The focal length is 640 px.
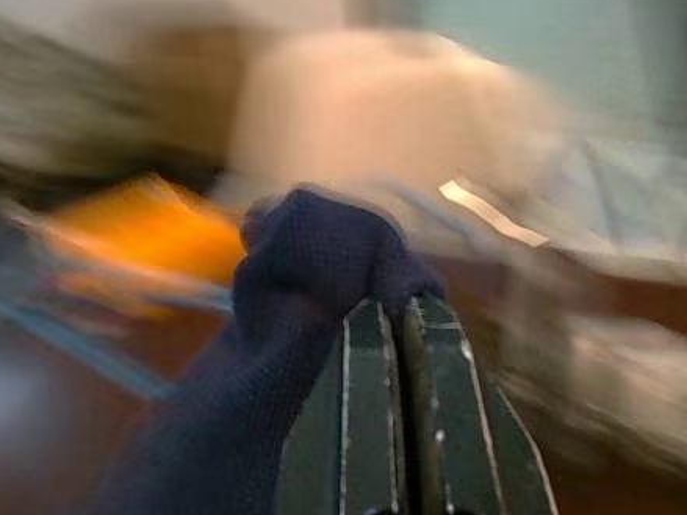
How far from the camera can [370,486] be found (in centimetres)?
6.4

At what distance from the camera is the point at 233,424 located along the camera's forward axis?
0.357ft

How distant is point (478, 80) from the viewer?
0.842m

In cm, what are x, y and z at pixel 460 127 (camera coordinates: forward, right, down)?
(81.8, 15.1, -16.7)

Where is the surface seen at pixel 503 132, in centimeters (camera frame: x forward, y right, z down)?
(80.8, 20.3, -16.0)

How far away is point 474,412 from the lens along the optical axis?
0.237ft

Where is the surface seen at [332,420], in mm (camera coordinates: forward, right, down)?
(72, -1, 18)

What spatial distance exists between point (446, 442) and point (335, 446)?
0.012 m

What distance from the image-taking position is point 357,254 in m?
0.111

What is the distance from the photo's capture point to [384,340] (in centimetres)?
8.5

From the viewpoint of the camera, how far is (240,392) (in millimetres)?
111

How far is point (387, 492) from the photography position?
63 mm

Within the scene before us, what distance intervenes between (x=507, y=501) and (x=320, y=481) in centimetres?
1.9

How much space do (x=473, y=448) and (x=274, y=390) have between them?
0.156ft

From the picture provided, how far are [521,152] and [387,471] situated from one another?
0.791 metres

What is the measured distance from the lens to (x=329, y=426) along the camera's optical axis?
72 mm

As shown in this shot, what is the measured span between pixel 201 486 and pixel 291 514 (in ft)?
0.159
